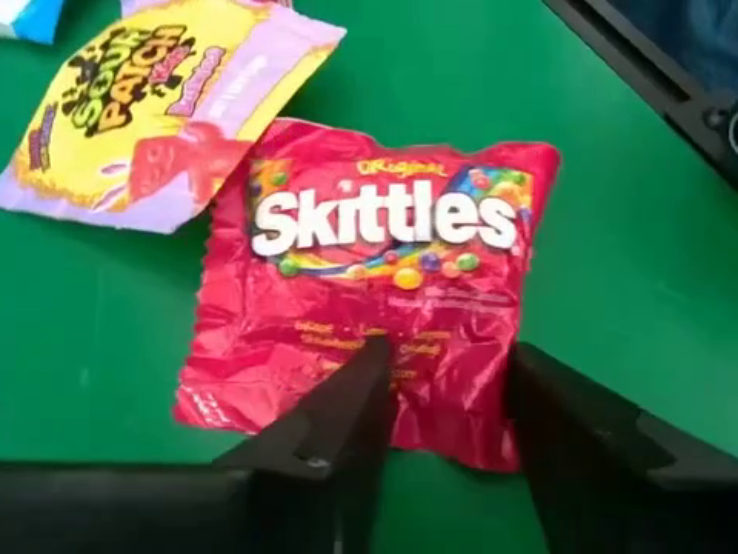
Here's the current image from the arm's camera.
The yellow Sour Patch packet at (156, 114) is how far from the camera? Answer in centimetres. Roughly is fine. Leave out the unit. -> 12
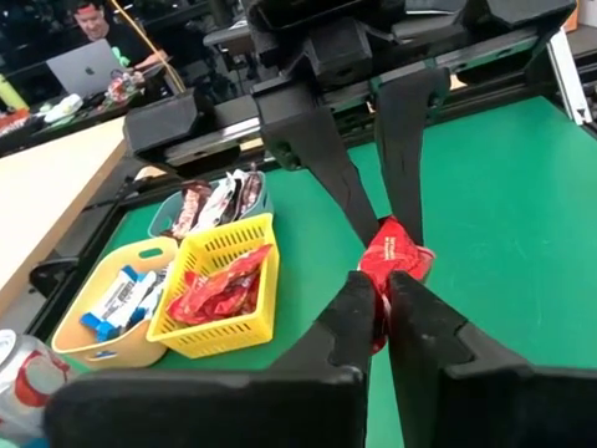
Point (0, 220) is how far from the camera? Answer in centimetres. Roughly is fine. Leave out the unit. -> 87
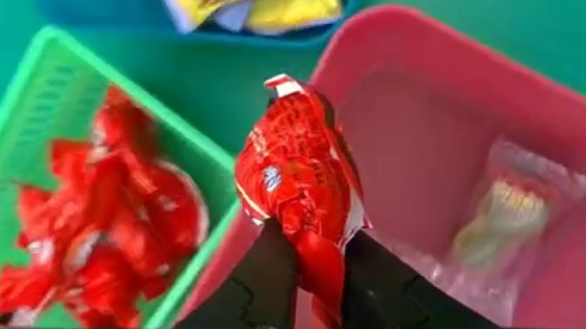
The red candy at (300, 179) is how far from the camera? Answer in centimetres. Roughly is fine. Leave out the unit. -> 9
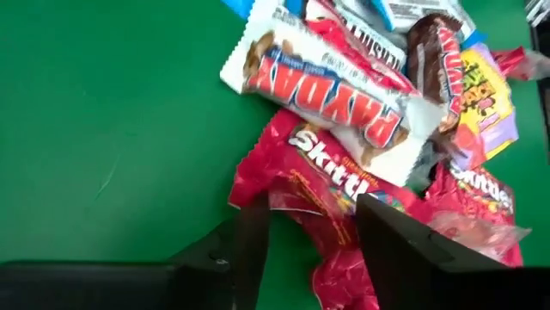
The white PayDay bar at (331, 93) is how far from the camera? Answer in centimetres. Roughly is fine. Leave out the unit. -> 11
